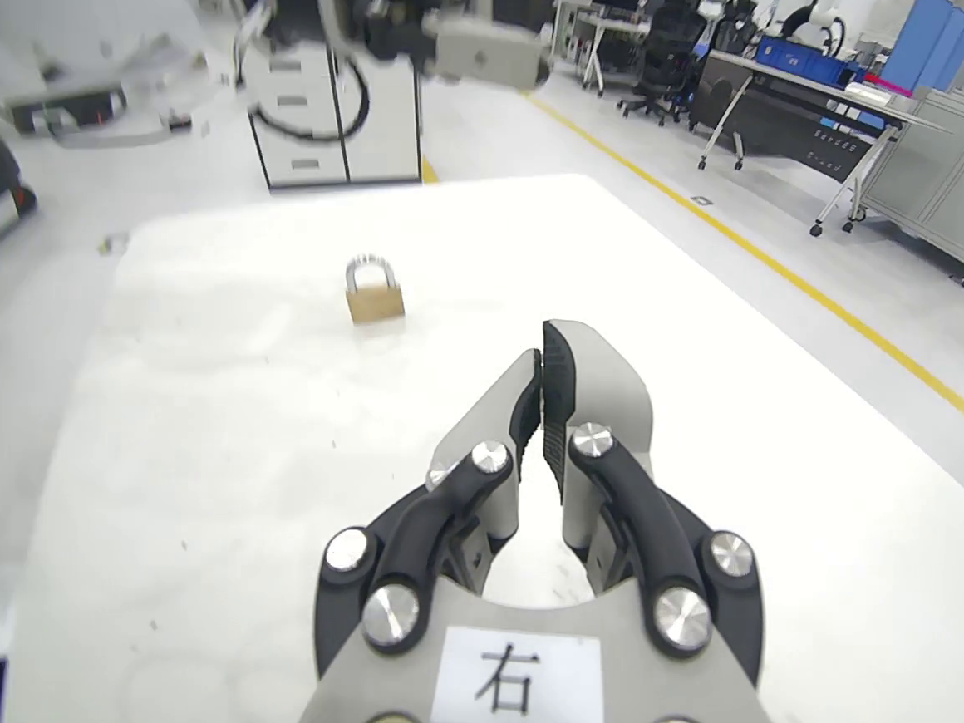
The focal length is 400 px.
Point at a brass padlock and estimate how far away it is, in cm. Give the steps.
Pixel: (371, 302)
Edge pixels: (347, 292), (396, 282)
Size in pixels = √((396 - 347)² + (292 - 282)²) = 50 px
True size ≈ 4.2 cm
Depth = focal length · true size / size in pixels = 400 · 4.2 / 50 = 33.6 cm
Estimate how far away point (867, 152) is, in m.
2.183
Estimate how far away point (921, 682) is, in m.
0.183
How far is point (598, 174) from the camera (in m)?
2.752
